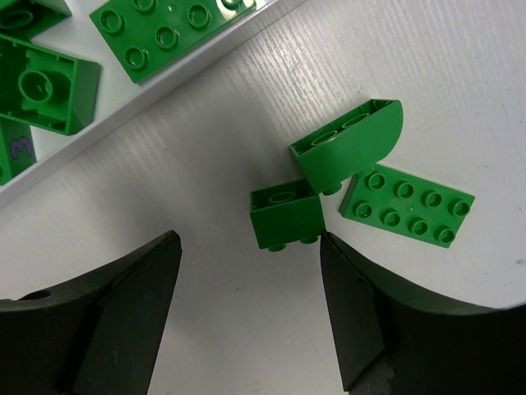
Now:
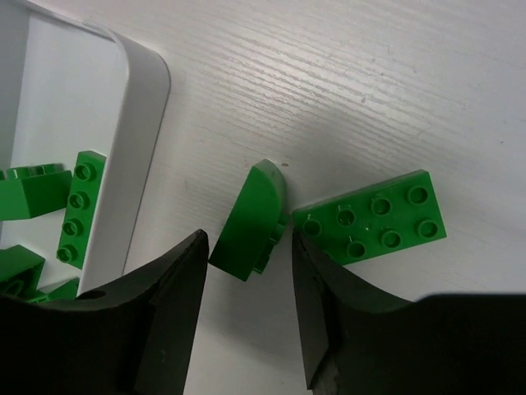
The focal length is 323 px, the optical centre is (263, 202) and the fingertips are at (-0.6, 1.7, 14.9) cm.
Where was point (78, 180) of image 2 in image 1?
out of view
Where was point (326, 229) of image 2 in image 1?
[386, 190]
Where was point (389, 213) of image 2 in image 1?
[435, 208]
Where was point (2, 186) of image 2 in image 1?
out of view
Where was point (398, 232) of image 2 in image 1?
[428, 225]
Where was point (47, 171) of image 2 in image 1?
out of view
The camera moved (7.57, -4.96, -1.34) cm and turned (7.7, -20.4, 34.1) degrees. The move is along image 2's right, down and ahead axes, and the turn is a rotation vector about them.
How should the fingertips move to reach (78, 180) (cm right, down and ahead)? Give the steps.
Match in image 1: out of view, so can't triangulate
Depth ~ 16.3 cm
Right of the camera = (x - centre x) * depth / focal length = (78 - 263) * 16.3 / 323 = -9.3 cm
Down from the camera = (y - centre y) * depth / focal length = (180 - 202) * 16.3 / 323 = -1.1 cm
From the fingertips = (right, down, depth) - fingertips = (-9.3, -1.1, 16.3) - (-0.6, 1.7, 14.9) = (-8.7, -2.8, 1.4) cm
Between the fingers? no
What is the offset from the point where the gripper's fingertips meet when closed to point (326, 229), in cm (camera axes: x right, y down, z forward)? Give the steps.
Match in image 1: (386, 190)
Lens distortion: small
Corrected for the turn = (386, 190) rotated by (-7.7, 20.4, -34.1) degrees = (512, 114)
Shift in x = 512 - 326 = 186 px
Pixels from centre = 512 - 263 = 249 px
Depth = (focal length * move right - pixels from centre * move ahead) / shift = (323 * 7.57 - 249 * (-1.34)) / 186 = (2445.11 - (-333.66)) / 186 = 2778.77 / 186 = 14.9 cm
Right of the camera = (x - centre x) * depth / focal length = (326 - 263) * 14.9 / 323 = 2.9 cm
Down from the camera = (y - centre y) * depth / focal length = (229 - 202) * 14.9 / 323 = 1.2 cm
From the fingertips = (right, down, depth) - fingertips = (2.9, 1.2, 14.9) - (-0.6, 1.7, 14.9) = (3.5, -0.5, 0.0) cm
Between the fingers? maybe
